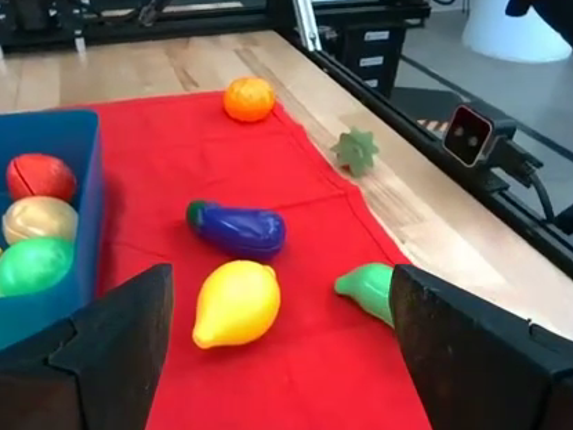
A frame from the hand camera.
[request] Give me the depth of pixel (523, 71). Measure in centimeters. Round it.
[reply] Somewhere near 306 cm.
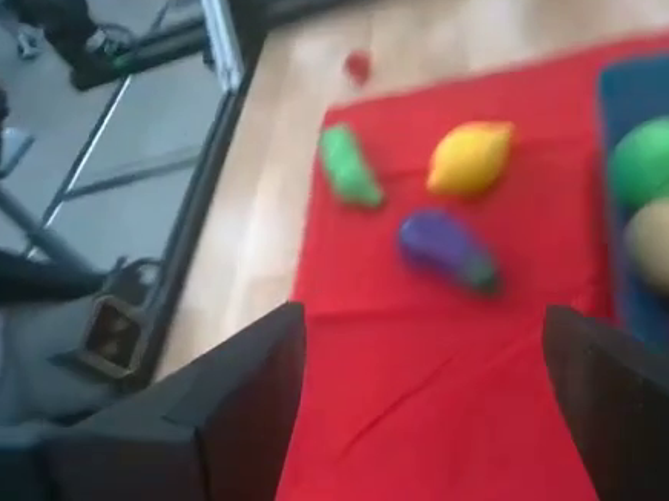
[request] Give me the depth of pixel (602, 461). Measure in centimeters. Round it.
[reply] Somewhere near 8 cm.
